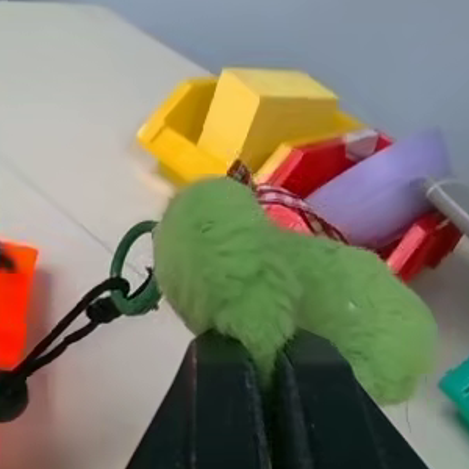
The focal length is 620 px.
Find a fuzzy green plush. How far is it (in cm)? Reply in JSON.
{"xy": [249, 279], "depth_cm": 9.4}
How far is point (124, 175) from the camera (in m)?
0.508
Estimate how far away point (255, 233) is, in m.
0.102
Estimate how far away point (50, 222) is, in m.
0.427
